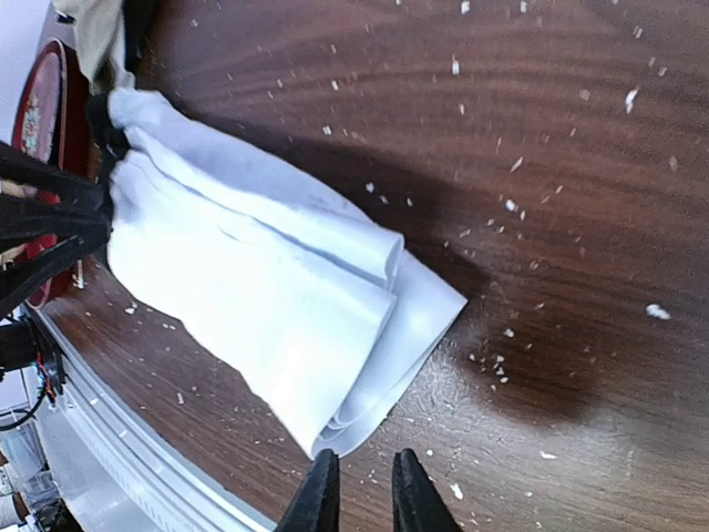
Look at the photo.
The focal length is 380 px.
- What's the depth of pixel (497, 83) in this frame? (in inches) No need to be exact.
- 4 inches
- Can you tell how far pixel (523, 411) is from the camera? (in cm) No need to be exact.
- 12 centimeters
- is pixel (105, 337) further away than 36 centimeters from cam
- nope
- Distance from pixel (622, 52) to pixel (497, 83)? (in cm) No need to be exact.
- 5 centimeters
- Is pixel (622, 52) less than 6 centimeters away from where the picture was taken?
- nope
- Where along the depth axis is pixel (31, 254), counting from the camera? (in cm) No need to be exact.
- 36 centimeters
